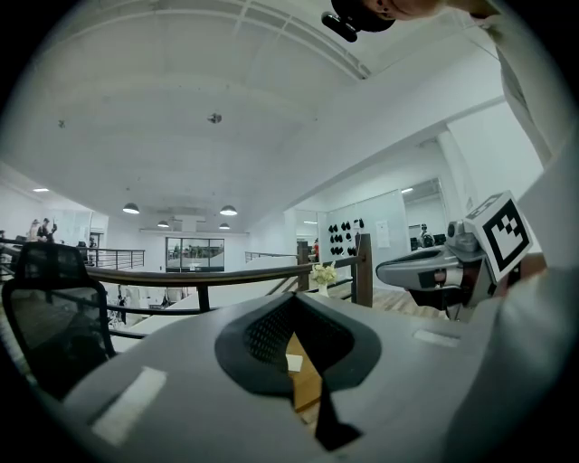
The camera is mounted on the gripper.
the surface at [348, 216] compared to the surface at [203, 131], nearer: The surface at [203, 131].
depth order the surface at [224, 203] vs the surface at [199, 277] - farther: The surface at [224, 203].
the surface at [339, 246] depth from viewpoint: 14.0 ft.
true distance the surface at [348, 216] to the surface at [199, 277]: 13.4 ft.
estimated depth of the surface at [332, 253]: 14.9 ft.
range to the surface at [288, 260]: 9.1 ft.
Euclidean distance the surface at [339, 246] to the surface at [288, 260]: 7.3 ft.
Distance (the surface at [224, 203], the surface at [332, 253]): 14.8 ft.
